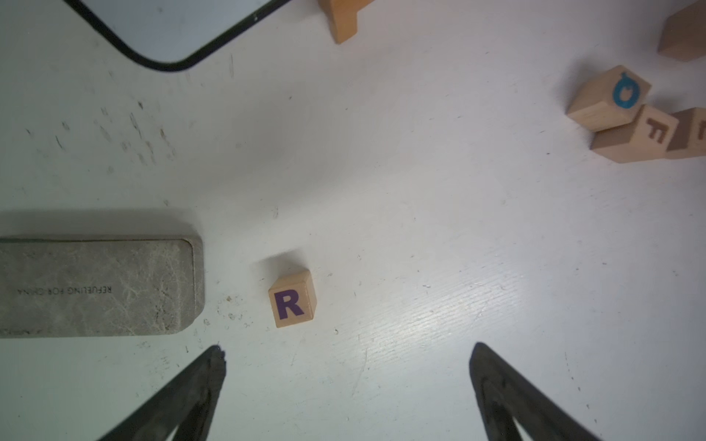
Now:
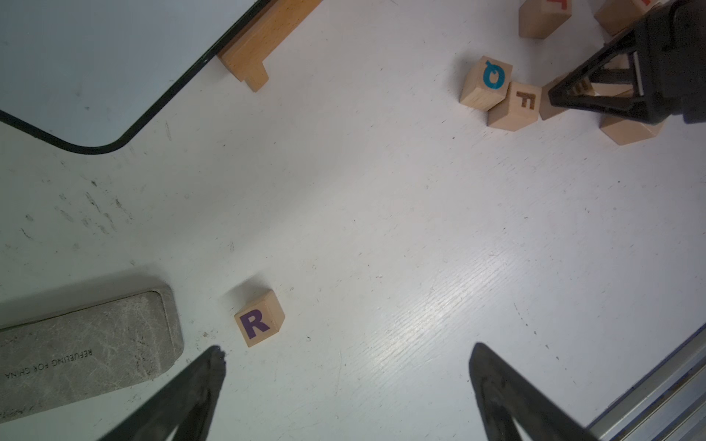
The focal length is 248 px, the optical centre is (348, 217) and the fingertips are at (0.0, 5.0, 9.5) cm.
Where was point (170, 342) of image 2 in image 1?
[193, 299]
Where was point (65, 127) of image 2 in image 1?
[130, 27]
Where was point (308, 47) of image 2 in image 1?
[409, 7]
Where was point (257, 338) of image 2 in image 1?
[288, 320]
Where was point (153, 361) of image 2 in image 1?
[174, 316]
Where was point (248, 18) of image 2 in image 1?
out of view
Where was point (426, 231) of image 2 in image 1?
[490, 250]
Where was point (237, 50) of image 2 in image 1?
out of view
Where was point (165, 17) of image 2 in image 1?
out of view
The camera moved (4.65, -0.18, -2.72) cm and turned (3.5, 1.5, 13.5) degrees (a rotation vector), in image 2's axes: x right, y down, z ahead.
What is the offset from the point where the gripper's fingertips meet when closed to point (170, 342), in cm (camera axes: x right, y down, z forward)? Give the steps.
Match in image 1: (193, 299)
Lens distortion: small
Corrected for the turn = (193, 299) rotated by (-3.5, -1.5, -13.5) degrees = (206, 354)
Shift in x = 206 - 170 = 36 px
Pixels from centre = 206 - 348 = -142 px
Depth = (focal length × move right - pixels from centre × move ahead) / shift = (248 × 4.65 - (-142) × (-2.72)) / 36 = (1153.2 - 386.24) / 36 = 766.96 / 36 = 21.3 cm
Right of the camera ≈ -15.4 cm
Down from the camera ≈ 10.1 cm
Offset = (right, down, depth) - fingertips = (-15.4, 10.1, 21.3) - (0.0, 5.0, 9.5) = (-15.4, 5.1, 11.8) cm
Is that point where the fingertips would close? no
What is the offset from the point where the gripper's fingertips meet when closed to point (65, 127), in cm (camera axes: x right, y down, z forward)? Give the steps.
Match in image 1: (130, 27)
Lens distortion: small, but non-square pixels can throw off triangulation
Depth by eye ≈ 15.8 cm
Right of the camera ≈ -18.2 cm
Down from the camera ≈ -5.4 cm
Offset = (right, down, depth) - fingertips = (-18.2, -5.4, 15.8) - (0.0, 5.0, 9.5) = (-18.2, -10.4, 6.3) cm
Is that point where the fingertips would close? no
